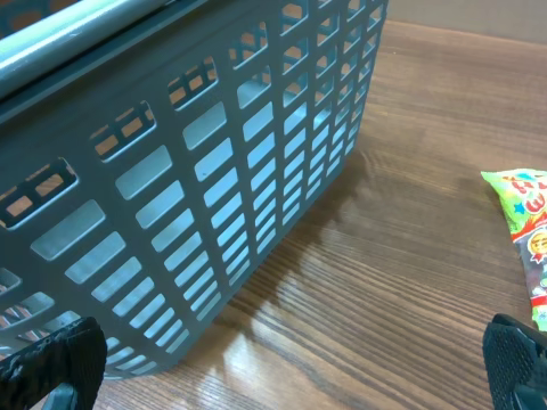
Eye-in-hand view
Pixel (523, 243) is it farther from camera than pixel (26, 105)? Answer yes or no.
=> Yes.
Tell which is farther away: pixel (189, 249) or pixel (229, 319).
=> pixel (229, 319)
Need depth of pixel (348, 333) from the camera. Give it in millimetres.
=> 320
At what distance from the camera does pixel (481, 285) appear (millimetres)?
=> 331
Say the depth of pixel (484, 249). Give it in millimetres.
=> 353
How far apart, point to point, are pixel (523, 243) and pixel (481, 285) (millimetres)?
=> 58
